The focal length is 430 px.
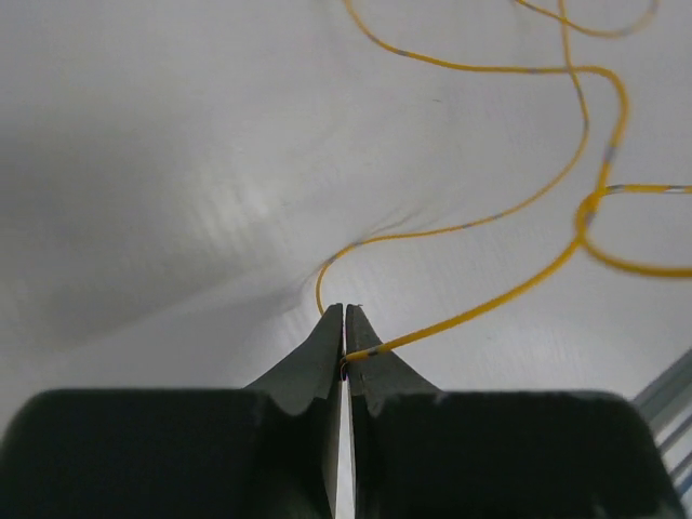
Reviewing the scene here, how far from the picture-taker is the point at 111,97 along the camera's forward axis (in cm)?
14.2

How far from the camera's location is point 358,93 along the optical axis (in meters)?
0.179

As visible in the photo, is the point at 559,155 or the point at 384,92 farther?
the point at 559,155

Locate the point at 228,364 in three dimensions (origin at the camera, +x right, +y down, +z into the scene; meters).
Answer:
(-0.048, 0.039, 0.168)

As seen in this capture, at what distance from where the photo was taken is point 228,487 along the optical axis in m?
0.029

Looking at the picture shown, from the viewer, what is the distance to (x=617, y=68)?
24.3cm

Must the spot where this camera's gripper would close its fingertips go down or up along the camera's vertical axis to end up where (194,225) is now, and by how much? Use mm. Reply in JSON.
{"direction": "up", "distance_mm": 32}

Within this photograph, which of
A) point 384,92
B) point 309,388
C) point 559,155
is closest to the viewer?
point 309,388

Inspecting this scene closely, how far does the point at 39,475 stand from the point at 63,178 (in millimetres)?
138

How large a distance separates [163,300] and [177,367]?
0.087 feet

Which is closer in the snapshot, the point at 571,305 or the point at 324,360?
the point at 324,360

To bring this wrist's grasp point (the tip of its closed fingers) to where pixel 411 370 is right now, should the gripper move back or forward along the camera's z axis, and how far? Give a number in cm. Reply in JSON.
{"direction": "back", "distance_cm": 6.0}

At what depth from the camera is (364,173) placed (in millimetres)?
184

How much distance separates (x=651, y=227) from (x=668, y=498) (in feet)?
0.990

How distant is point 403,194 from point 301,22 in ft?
0.268

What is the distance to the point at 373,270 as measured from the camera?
19.1 centimetres

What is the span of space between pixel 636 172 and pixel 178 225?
26.5cm

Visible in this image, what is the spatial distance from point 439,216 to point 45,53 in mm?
162

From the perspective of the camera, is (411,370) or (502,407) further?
(411,370)

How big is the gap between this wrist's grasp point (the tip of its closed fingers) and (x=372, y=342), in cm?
4.4

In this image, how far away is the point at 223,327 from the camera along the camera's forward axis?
0.166 meters

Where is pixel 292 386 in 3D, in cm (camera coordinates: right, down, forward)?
(-1.0, 2.2, 7.9)

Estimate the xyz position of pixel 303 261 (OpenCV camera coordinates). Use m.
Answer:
(-0.019, -0.002, 0.177)

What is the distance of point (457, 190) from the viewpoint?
20.5 cm

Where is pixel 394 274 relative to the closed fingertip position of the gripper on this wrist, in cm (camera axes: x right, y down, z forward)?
(2.3, -1.4, 4.6)

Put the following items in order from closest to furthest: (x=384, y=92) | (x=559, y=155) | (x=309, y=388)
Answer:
(x=309, y=388) → (x=384, y=92) → (x=559, y=155)

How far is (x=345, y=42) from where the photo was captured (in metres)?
0.174
